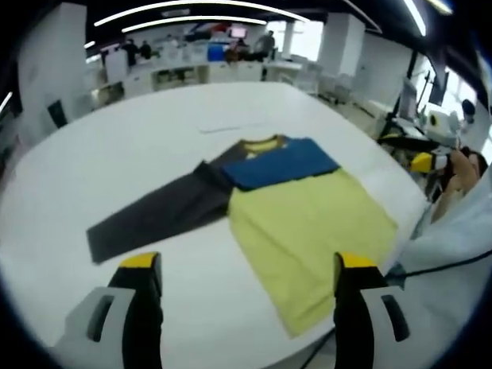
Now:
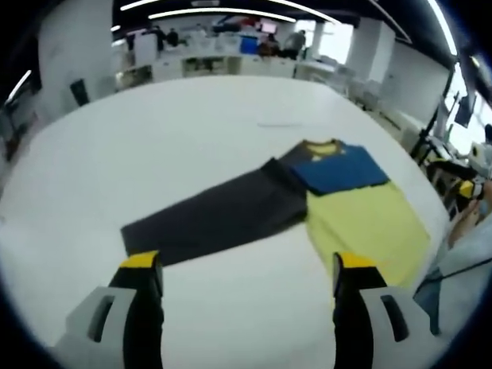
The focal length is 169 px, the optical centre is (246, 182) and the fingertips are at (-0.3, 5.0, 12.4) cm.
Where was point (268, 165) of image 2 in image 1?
[200, 168]
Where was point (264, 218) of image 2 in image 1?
[186, 216]
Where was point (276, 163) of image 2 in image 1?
[207, 165]
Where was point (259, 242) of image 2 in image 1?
[182, 237]
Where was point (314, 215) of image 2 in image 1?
[236, 210]
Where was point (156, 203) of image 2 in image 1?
[113, 207]
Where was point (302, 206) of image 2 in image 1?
[222, 203]
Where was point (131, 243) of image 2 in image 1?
[94, 244]
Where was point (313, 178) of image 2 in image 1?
[242, 175]
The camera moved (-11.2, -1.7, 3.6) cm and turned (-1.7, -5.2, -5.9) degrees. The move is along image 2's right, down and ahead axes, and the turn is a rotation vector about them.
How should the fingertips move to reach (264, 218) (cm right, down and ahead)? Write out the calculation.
In image 1: (186, 216)
Lens distortion: small
With the camera's turn undone = (186, 216) rotated by (1.7, 5.2, 5.9) degrees = (200, 205)
Disparity in x = 200 - 264 = -64 px
Pixels from centre = 200 - 246 = -46 px
Depth = (focal length × move right - pixels from centre × move ahead) / disparity = (169 × (-11.2) - (-46) × 3.6) / (-64) = (-1892.8 - (-165.6)) / (-64) = -1727.2 / (-64) = 27.0 cm
Right of the camera = (x - centre x) × depth / focal length = (264 - 246) × 27.0 / 169 = 2.9 cm
Down from the camera = (y - centre y) × depth / focal length = (218 - 182) × 27.0 / 169 = 5.8 cm
Offset = (right, down, depth) - fingertips = (2.9, 5.8, 27.0) - (-0.3, 5.0, 12.4) = (3.2, 0.8, 14.6) cm
Between the fingers? no
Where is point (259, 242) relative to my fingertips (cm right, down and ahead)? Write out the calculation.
In image 1: (182, 237)
Lens distortion: too large to triangulate
Depth by eye ≈ 24.3 cm
Right of the camera ≈ 2.0 cm
Down from the camera ≈ 9.1 cm
Offset = (right, down, depth) - fingertips = (2.0, 9.1, 24.3) - (-0.3, 5.0, 12.4) = (2.3, 4.1, 11.9) cm
Between the fingers? no
